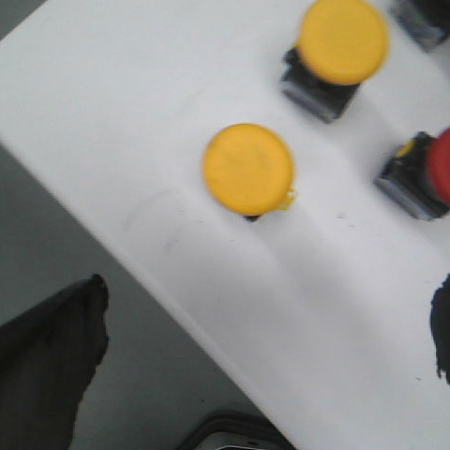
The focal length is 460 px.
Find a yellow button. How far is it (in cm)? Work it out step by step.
Pixel: (247, 161)
Edge pixels: (248, 124), (248, 215)
Size in pixels = 215 - 124 = 91 px
True size ~ 3.7 cm
Distance from the camera = focal length * true size / size in pixels = 460 * 3.7 / 91 = 18.7 cm
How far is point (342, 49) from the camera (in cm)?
18.7
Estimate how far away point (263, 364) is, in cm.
25.1
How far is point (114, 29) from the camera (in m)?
0.255
